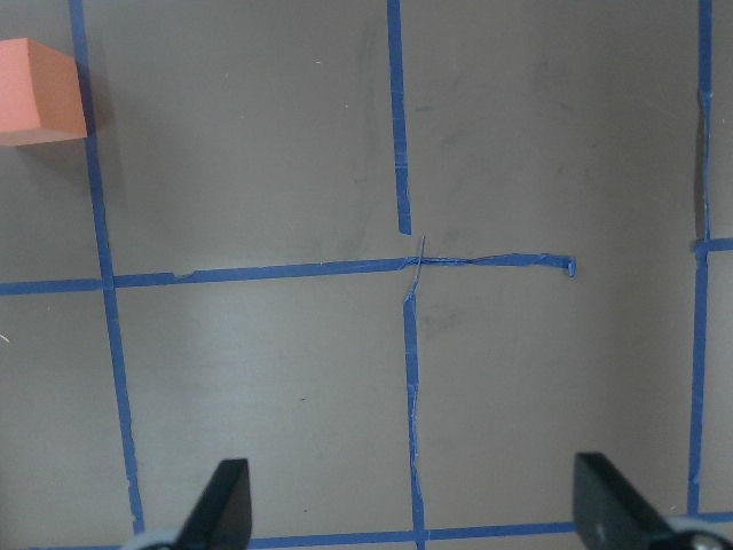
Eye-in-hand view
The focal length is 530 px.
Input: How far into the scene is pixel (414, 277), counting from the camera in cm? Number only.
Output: 43.2
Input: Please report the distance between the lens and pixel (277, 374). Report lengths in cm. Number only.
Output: 44.5
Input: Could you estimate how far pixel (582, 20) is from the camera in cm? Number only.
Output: 40.1
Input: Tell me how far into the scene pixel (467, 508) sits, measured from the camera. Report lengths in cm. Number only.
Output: 46.0
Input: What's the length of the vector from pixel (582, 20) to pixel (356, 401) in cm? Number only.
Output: 34.8
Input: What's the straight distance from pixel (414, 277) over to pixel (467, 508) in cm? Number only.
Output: 20.8
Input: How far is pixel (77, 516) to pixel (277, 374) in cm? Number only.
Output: 22.2
